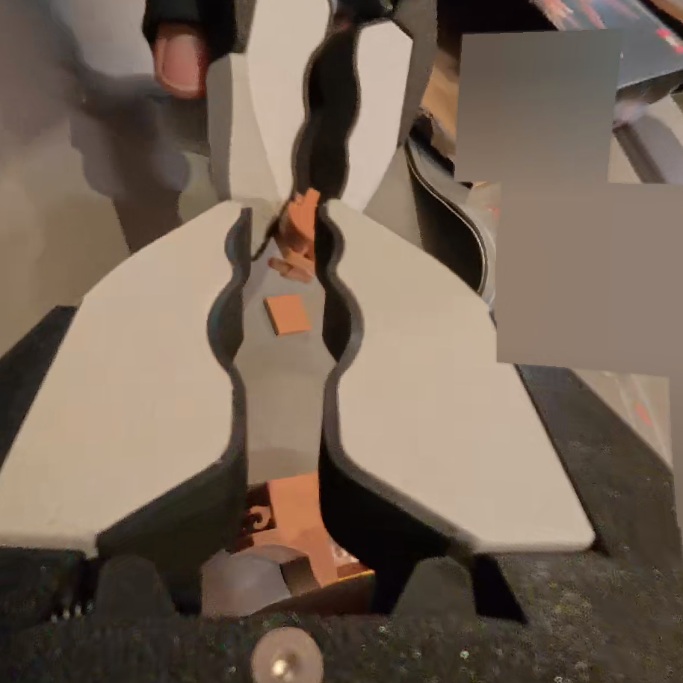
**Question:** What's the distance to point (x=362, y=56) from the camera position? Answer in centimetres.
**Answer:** Point (x=362, y=56) is at a depth of 18.3 cm.

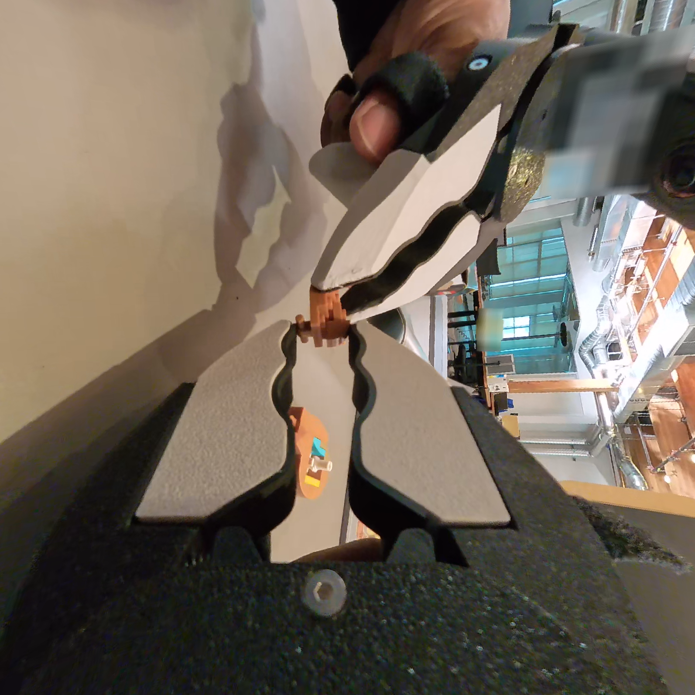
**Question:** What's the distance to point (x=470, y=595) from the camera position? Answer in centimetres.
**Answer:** Point (x=470, y=595) is at a depth of 5.1 cm.

